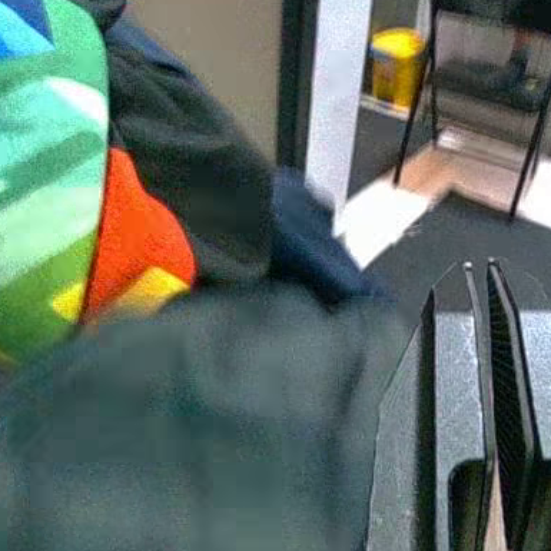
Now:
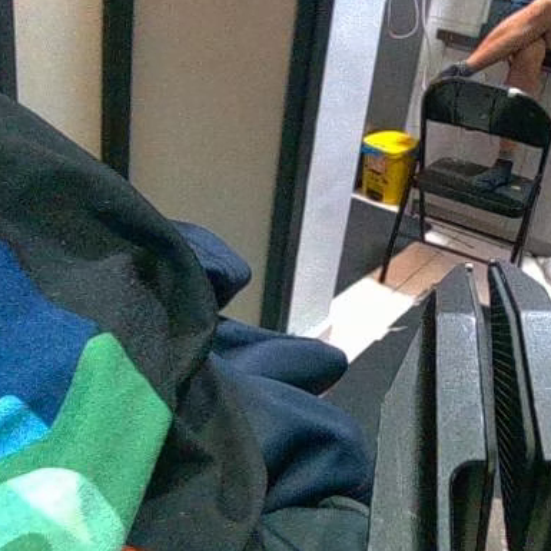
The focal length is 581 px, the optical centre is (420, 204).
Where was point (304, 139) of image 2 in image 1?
[306, 31]
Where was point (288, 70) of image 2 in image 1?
out of view
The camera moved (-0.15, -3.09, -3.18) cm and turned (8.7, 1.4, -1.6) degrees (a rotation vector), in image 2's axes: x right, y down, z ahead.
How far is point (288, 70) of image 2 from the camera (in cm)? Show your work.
Same point in image 1: out of view, so can't triangulate
Depth ≈ 101.3 cm
